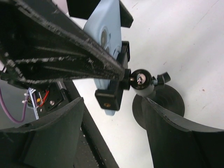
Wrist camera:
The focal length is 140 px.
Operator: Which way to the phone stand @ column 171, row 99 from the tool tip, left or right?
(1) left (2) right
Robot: 2
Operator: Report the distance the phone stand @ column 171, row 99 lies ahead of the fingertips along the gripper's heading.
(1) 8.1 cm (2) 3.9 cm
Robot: 1
